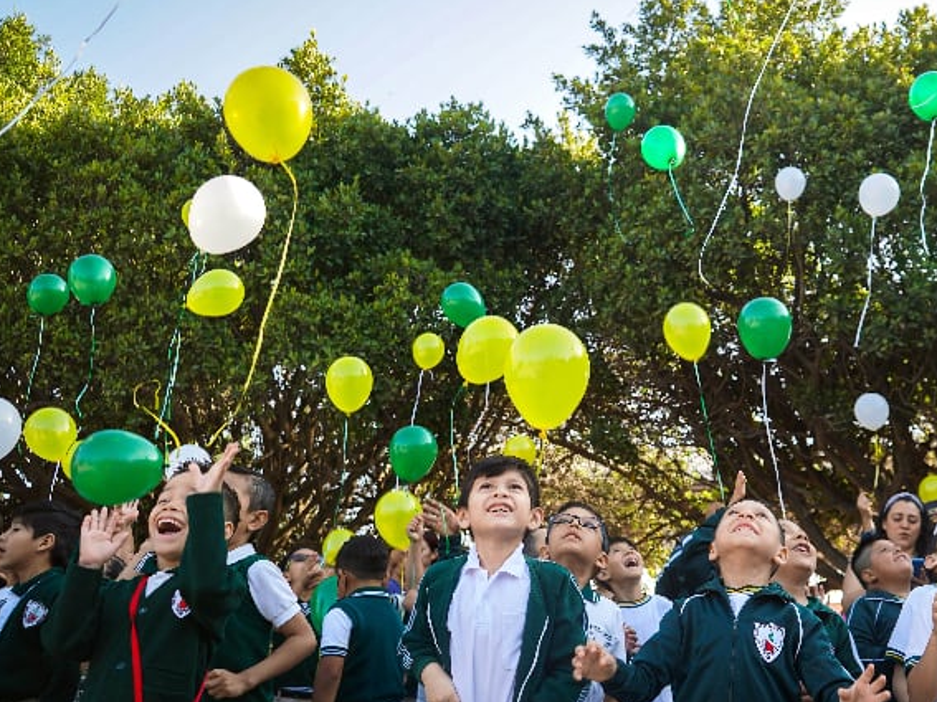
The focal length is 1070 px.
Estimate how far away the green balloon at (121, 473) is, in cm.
364.1
